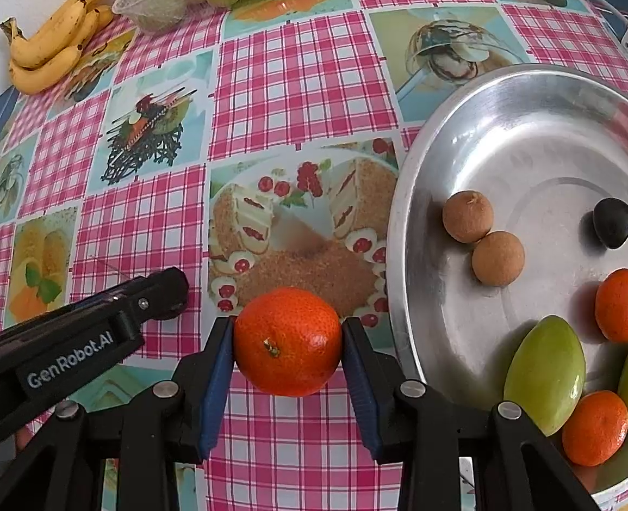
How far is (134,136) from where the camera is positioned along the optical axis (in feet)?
0.77

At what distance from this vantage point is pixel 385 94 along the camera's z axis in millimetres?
194

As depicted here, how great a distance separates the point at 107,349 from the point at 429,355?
0.395 ft

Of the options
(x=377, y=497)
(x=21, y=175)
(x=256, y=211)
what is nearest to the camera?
(x=377, y=497)

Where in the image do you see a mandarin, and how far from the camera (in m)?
(289, 341), 0.105 m

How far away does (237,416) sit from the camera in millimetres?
161

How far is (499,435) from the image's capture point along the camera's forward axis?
0.203 ft

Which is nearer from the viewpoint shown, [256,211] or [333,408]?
[333,408]

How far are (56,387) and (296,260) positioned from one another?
0.13 metres

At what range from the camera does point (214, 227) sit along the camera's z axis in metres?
0.19

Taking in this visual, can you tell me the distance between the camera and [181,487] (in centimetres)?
15.2

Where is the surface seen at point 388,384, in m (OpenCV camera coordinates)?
(0.021, 0.035, 0.085)

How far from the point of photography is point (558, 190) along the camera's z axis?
0.15 m

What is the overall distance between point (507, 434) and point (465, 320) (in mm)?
93

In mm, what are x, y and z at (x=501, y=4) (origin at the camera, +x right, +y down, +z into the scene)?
(169, -211, 193)

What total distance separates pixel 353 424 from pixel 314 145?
0.514ft

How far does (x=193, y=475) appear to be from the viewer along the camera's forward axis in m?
0.15

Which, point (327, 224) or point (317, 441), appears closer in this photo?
point (317, 441)
